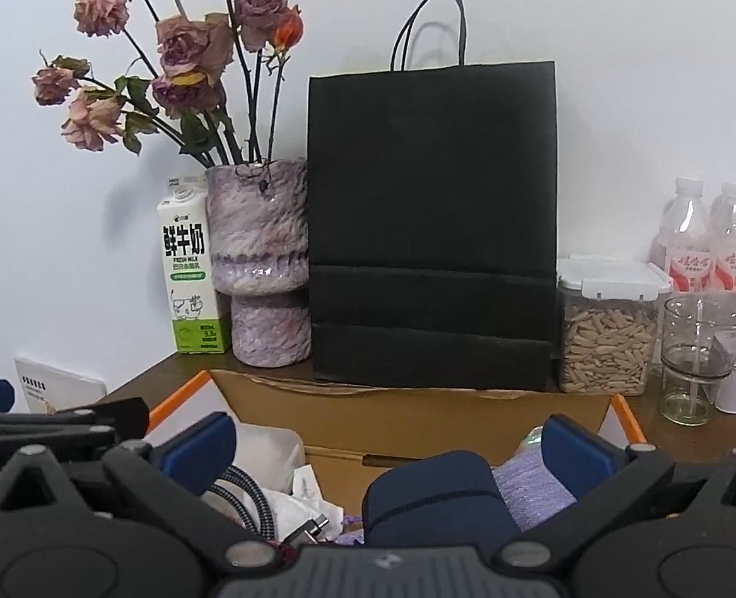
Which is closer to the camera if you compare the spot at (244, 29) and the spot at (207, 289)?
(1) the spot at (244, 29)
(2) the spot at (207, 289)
1
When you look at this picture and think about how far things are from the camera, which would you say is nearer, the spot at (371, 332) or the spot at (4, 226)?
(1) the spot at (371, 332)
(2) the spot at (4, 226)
1
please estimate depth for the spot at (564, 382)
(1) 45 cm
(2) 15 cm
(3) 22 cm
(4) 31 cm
1
